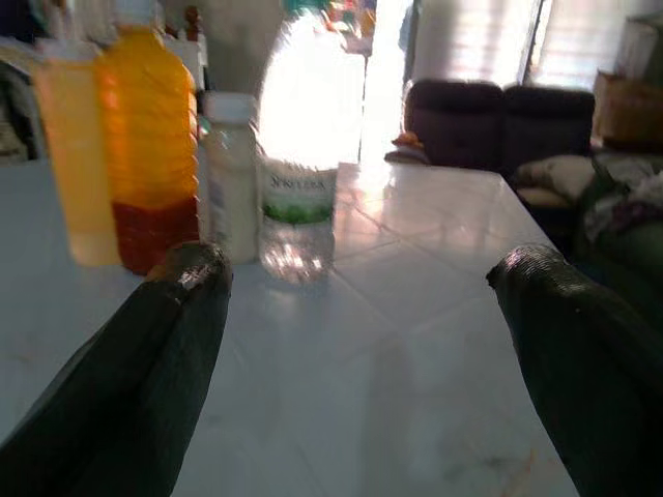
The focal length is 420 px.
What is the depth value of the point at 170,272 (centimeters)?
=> 7.7
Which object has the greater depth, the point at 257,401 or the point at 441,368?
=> point at 441,368
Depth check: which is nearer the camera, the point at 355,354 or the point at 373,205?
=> point at 355,354
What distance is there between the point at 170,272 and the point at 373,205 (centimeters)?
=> 48.3
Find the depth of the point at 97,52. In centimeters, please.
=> 29.2
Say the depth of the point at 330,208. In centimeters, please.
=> 33.4
